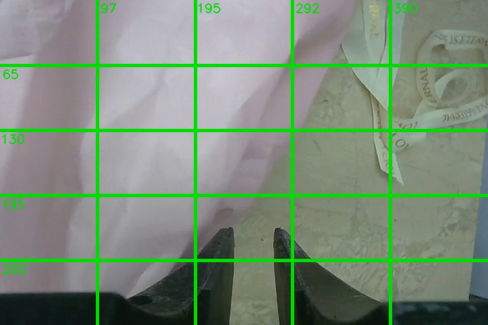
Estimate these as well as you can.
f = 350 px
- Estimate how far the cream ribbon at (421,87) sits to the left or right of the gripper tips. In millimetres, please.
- right: 203 millimetres
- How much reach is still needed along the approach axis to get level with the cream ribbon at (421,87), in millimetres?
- 298 millimetres
